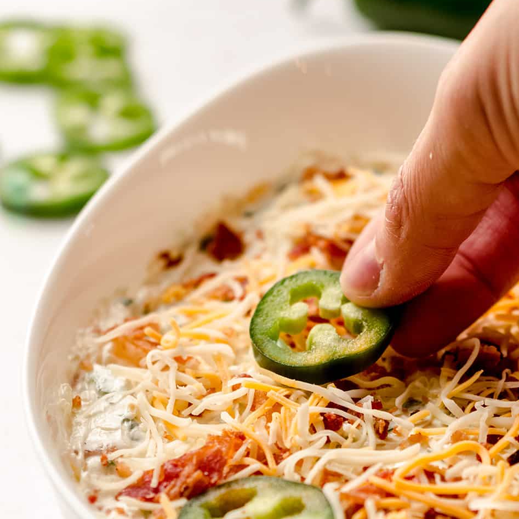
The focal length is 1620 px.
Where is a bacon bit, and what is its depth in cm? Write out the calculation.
Pixel: (190, 471)
Endpoints: (128, 497), (244, 440)
Size in the image = √((244 − 128)² + (497 − 440)²) = 129 px
Actual size ≈ 2.4 cm
Depth = focal length × actual size ÷ size in the image = 1620 × 2.4 ÷ 129 = 30.1 cm
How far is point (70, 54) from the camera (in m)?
0.527
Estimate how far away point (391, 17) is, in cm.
54.4
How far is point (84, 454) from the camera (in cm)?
31.8
